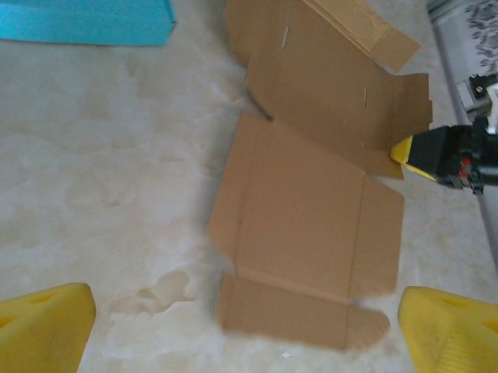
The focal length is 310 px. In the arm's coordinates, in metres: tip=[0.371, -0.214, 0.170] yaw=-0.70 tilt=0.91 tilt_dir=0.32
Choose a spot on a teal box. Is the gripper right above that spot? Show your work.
Teal box: at (111, 22)
Going straight down, the gripper lands at: (124, 287)
Error right in the picture ≈ -0.037 m
Error up in the picture ≈ 0.187 m
Picture right, in the arm's axes = (cos(yaw), sin(yaw)) = (cos(-0.70), sin(-0.70)) = (0.765, -0.644)
Picture up, in the arm's axes = (-sin(yaw), cos(yaw)) = (0.644, 0.765)
Move = error right × picture right + error up × picture up = -0.037 × (0.765, -0.644) + 0.187 × (0.644, 0.765) = (0.092, 0.167) m
Target = tip + move = (0.371, -0.214) + (0.092, 0.167) = (0.463, -0.047) m
Length of the move = √(0.092² + 0.167²) = 0.191 m
Lined up (within 0.02 m)? 0.191 ≥ 0.02, so no
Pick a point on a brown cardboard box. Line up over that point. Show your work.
Brown cardboard box: at (306, 227)
Going straight down, the gripper lands at: (124, 287)
Error right in the picture ≈ 0.162 m
Error up in the picture ≈ 0.055 m
Picture right, in the arm's axes = (cos(yaw), sin(yaw)) = (cos(-0.70), sin(-0.70)) = (0.765, -0.644)
Picture up, in the arm's axes = (-sin(yaw), cos(yaw)) = (0.644, 0.765)
Move = error right × picture right + error up × picture up = 0.162 × (0.765, -0.644) + 0.055 × (0.644, 0.765) = (0.159, -0.062) m
Target = tip + move = (0.371, -0.214) + (0.159, -0.062) = (0.530, -0.276) m
Length of the move = √(0.159² + (-0.062)²) = 0.171 m
Lined up before the move (within 0.02 m)? 0.171 ≥ 0.02, so no
